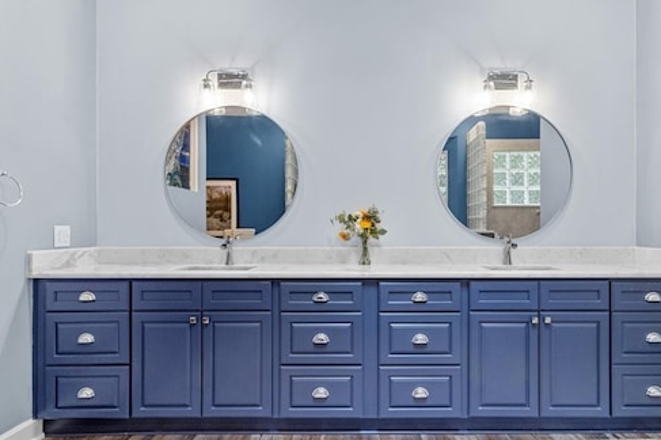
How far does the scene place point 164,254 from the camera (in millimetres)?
3167

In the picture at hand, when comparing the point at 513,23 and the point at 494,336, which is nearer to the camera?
the point at 494,336

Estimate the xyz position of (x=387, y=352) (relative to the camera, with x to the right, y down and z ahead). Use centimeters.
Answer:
(29, 68, 251)

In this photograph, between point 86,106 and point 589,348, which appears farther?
point 86,106

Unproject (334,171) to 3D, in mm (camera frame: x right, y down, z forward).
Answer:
(31, -296, 3140)

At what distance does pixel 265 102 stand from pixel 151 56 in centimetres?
75

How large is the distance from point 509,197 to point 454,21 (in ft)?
3.77

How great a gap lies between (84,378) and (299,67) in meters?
2.11

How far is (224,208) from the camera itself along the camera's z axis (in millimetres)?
3182

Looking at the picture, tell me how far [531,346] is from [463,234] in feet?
2.80

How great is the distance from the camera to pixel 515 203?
10.1ft

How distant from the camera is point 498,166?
311cm

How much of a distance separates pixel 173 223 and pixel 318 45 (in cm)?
142

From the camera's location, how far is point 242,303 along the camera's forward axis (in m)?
2.57

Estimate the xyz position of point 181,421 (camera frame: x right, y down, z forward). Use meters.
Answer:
(-0.77, 1.04, 2.61)

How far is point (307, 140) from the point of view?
3159 millimetres

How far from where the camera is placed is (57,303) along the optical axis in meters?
2.61

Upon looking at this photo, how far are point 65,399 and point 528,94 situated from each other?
311cm

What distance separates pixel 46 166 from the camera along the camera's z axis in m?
2.78

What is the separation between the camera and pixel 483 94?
3.11m

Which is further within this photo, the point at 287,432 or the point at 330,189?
the point at 330,189
